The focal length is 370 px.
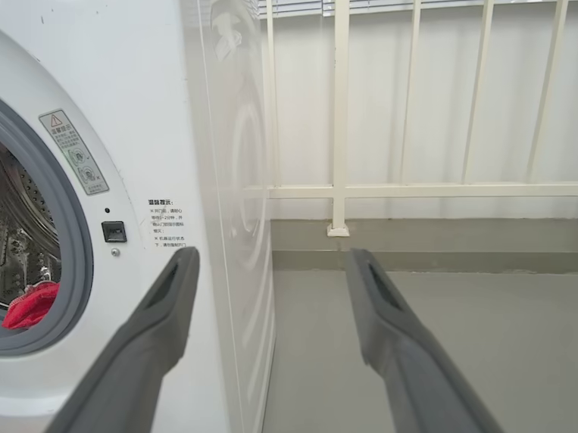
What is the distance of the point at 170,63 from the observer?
11.31 inches

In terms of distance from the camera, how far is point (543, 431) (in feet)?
2.245

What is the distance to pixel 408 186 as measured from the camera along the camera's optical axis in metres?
1.312

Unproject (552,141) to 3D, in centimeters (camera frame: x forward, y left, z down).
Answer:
(131.7, -88.9, -25.2)

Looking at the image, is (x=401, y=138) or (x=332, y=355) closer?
(x=332, y=355)

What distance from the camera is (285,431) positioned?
26.93 inches

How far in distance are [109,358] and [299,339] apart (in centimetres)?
90.8

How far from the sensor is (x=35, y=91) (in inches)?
12.52

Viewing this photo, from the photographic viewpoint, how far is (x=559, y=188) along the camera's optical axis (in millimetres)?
1272

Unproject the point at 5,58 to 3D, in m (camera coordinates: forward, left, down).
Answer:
(0.307, 0.249, -0.140)

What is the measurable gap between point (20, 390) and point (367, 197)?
1126mm

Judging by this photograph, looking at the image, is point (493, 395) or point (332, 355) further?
point (332, 355)

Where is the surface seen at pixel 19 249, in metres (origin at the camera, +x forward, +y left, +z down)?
(0.707, 0.548, 0.066)

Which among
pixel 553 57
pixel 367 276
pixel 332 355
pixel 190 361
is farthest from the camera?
pixel 553 57

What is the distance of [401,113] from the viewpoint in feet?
4.299

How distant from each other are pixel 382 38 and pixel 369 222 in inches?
25.35

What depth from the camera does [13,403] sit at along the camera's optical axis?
0.449 meters

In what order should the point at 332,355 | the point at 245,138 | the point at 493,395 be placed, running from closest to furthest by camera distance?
the point at 245,138, the point at 493,395, the point at 332,355

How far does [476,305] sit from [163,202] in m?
1.006

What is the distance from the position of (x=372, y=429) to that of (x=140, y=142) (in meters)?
0.660

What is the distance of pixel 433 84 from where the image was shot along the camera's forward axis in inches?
50.10

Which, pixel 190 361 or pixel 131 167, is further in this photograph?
pixel 190 361

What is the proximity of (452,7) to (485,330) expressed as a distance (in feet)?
3.109
